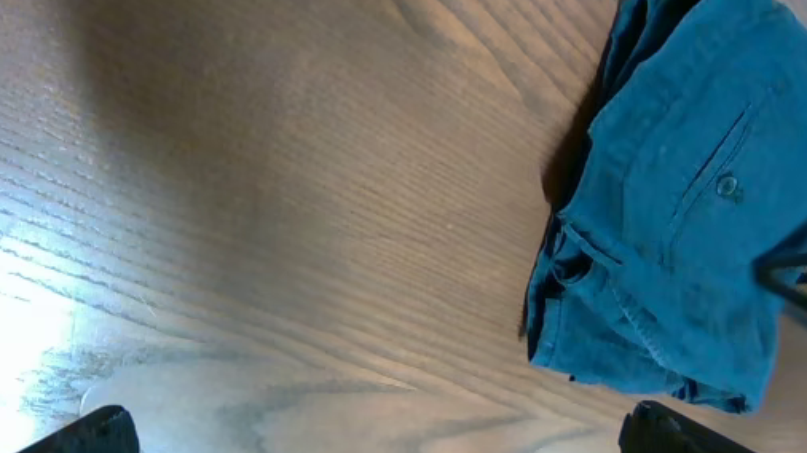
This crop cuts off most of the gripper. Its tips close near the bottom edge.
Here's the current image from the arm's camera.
i need the depth for the cloth at x=724, y=128
Report lengths in inches.
Along the camera's viewing axis, the cloth at x=724, y=128 is 13.2 inches out.
distance left right from fingers to the cloth at x=724, y=128 in inches?
The TCP must translate sideways to align with the cloth at x=724, y=128, by 8.8 inches to the right.
